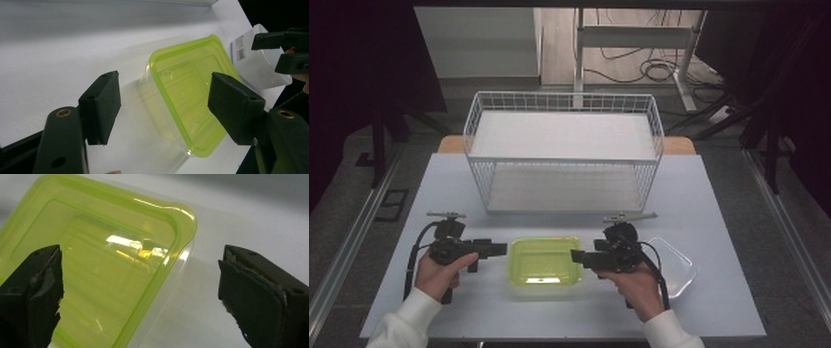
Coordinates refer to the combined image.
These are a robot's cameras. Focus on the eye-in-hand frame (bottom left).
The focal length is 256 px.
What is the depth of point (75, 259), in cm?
23.4
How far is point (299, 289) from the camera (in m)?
0.068
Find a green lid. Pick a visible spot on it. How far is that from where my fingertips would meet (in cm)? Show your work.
Where the fingertips would meet: pixel (139, 262), depth: about 11.2 cm
Green lid: pixel (88, 266), depth: about 22.5 cm
Forward = object depth - fingertip depth = 22.5 - 11.2 = 11.3 cm
Right of the fingertips: about -3.6 cm
Down from the fingertips: about 1.0 cm
Straight-line distance = sqrt(forward^2 + right^2 + down^2) = sqrt(11.3^2 + (-3.6)^2 + 1.0^2) = 11.9 cm
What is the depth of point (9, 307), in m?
0.069
